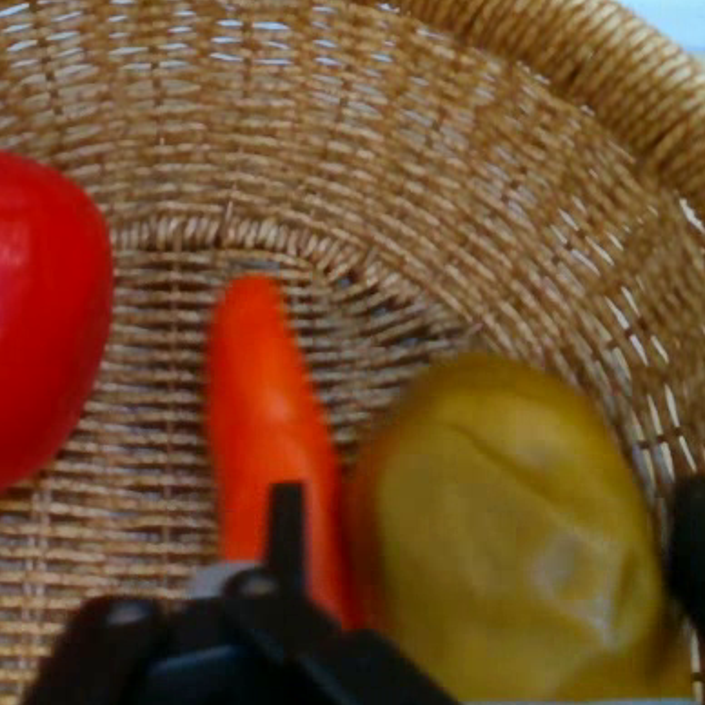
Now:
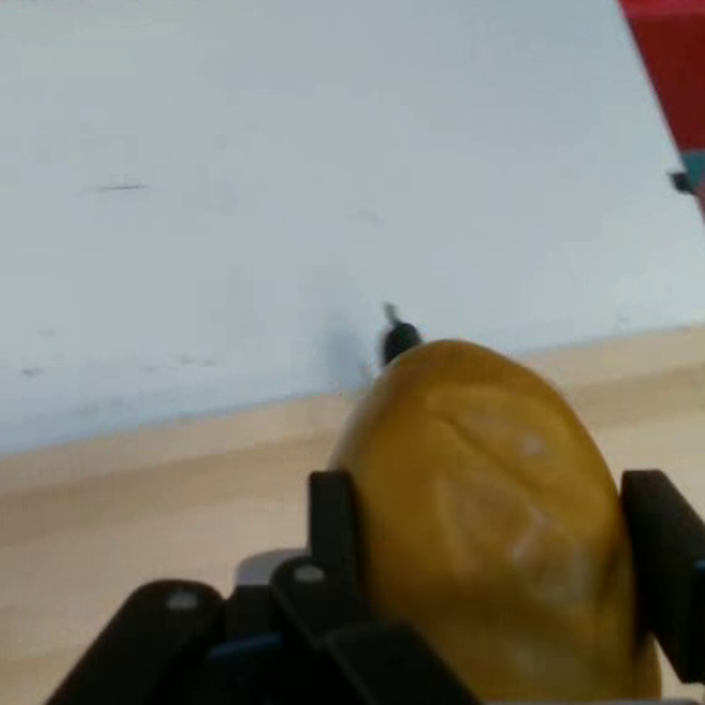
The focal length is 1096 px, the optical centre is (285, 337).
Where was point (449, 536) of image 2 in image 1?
moved
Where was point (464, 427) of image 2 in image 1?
moved
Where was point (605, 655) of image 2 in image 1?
moved
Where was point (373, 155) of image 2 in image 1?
out of view
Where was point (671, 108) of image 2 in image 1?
out of view
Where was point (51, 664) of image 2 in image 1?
out of view
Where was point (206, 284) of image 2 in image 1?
out of view
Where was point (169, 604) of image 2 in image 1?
on the gripper
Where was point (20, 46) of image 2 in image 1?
out of view
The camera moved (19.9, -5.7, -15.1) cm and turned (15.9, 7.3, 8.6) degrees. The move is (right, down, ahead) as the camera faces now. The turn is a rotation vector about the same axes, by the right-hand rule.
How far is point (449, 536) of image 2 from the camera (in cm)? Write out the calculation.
Same point in image 1: it moved, so can't triangulate
Depth by eye: about 16.4 cm
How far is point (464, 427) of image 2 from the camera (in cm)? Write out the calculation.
Same point in image 1: it moved, so can't triangulate
Depth by eye: about 17.5 cm
